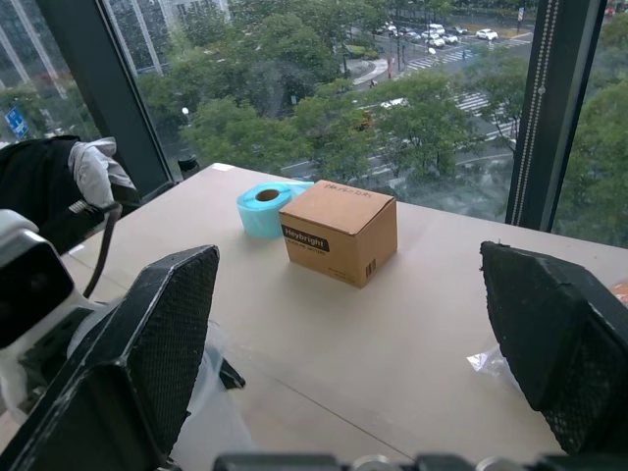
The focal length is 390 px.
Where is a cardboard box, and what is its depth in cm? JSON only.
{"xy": [339, 228], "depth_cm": 46.6}
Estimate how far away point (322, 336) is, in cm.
44.8
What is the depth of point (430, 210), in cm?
60.8
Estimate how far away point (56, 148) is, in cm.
98.5
